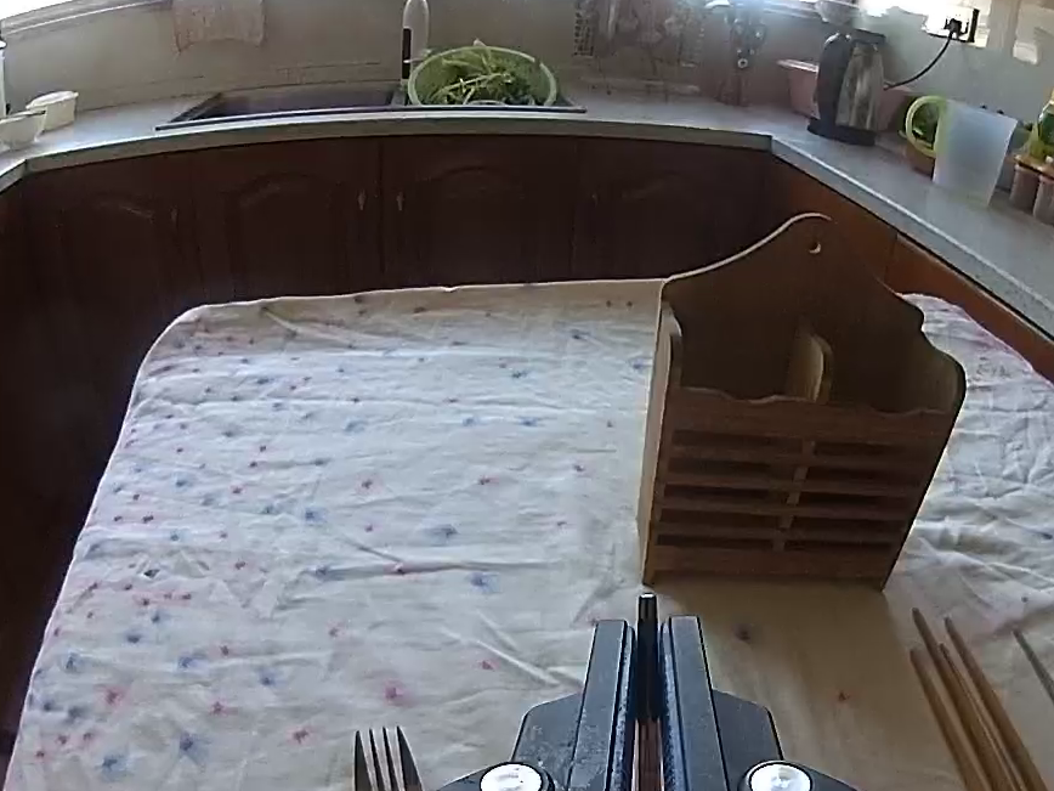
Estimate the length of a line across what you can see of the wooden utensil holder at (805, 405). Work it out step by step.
Physical span ≈ 19.1 cm
Opposite edges: (799, 577), (807, 215)
Span in the image = √((807 - 799)² + (577 - 215)²) = 362 px
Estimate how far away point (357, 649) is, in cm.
32.8
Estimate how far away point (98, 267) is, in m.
1.110
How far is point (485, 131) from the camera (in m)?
1.200
